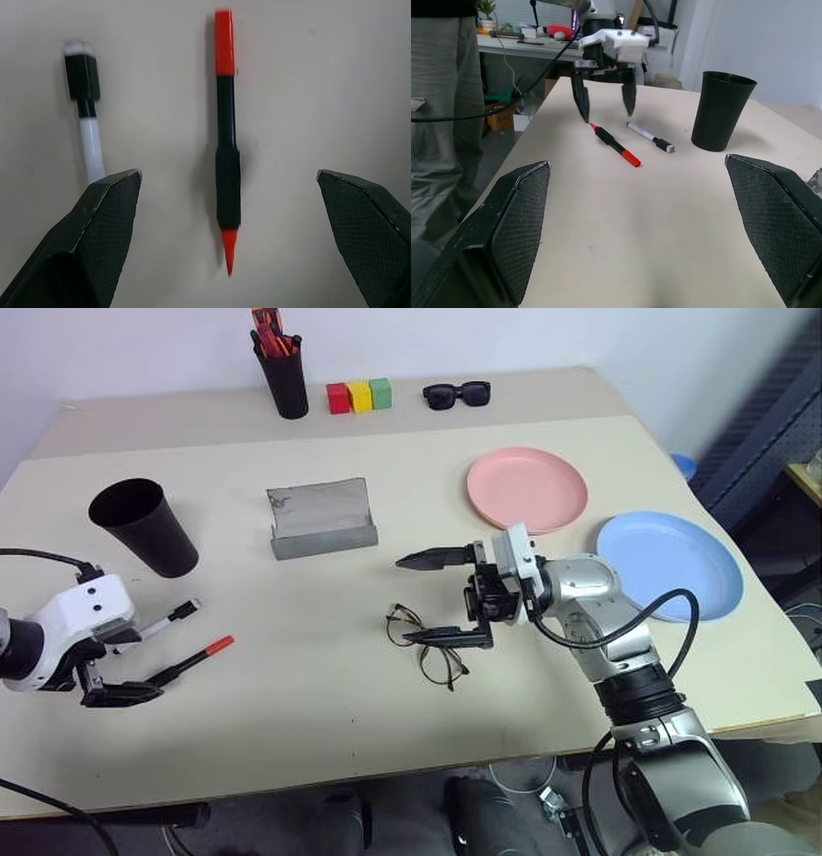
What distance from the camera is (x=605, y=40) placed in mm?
321

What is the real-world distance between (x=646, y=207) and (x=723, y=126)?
0.199 metres

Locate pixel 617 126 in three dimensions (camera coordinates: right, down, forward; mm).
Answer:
(5, -45, 455)

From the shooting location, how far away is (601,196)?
281 millimetres

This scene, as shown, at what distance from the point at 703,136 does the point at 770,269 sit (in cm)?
34.8

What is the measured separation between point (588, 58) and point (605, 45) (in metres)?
0.048

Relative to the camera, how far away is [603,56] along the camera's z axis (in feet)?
1.129

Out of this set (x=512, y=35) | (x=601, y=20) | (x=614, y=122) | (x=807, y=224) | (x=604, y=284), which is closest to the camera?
(x=807, y=224)

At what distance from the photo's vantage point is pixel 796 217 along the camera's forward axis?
6.3 cm

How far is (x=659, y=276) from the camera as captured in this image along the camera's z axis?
0.660ft

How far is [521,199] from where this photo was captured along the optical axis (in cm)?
7.2

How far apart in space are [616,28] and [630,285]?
1.154 ft

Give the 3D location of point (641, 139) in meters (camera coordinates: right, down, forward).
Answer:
(0.044, -0.020, 0.421)

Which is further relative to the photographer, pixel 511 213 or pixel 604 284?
pixel 604 284

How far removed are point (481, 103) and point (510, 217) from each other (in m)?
1.016

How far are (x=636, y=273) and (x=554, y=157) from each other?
195 mm

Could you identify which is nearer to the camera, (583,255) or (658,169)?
(583,255)

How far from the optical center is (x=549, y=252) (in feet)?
0.688

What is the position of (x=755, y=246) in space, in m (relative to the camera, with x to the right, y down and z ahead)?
(0.047, 0.032, 0.084)

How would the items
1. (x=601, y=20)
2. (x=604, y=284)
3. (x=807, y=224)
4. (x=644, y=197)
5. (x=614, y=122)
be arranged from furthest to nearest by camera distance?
(x=614, y=122) > (x=601, y=20) > (x=644, y=197) > (x=604, y=284) > (x=807, y=224)

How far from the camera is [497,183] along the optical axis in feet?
0.239

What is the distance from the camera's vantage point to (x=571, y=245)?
219 mm

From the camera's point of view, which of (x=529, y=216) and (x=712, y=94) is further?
(x=712, y=94)
